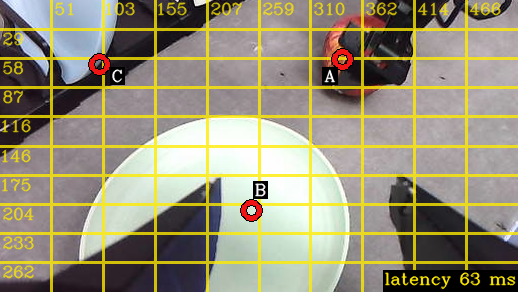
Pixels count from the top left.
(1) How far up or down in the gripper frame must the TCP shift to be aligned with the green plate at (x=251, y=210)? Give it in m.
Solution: 0.147m down
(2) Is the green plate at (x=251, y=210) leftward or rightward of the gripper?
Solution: left
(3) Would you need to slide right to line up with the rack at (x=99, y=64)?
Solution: no
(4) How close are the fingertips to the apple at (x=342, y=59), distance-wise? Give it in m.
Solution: 0.296m
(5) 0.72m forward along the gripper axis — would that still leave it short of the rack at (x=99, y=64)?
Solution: no
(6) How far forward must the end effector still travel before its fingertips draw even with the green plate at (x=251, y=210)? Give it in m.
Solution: 0.209m
